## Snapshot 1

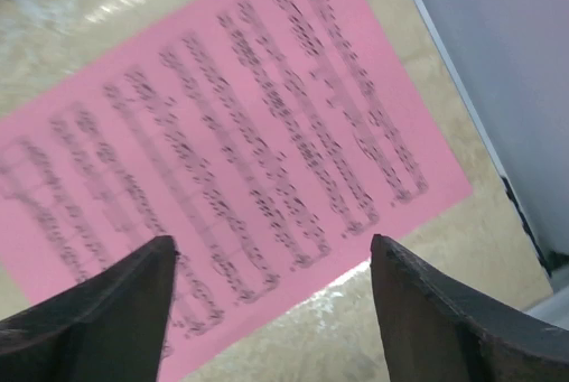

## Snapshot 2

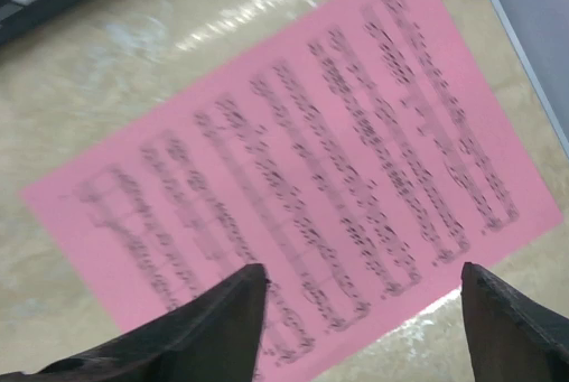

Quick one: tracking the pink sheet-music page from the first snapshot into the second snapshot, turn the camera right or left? right
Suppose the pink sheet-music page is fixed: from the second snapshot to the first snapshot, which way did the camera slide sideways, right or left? right
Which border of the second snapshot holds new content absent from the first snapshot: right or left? left
